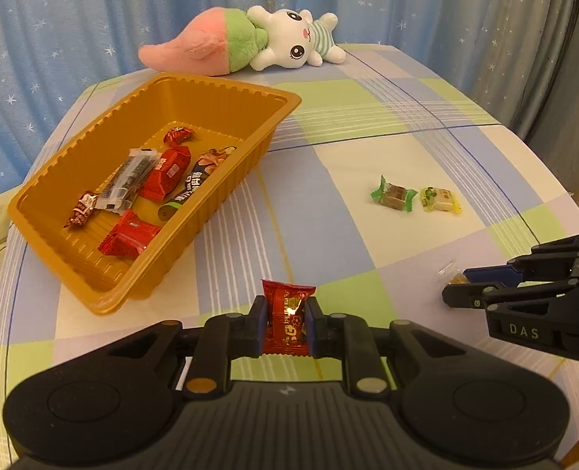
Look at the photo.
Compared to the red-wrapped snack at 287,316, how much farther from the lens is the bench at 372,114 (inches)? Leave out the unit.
9.2
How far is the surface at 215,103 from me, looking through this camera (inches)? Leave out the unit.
12.4
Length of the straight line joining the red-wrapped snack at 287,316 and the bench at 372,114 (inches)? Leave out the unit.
13.4
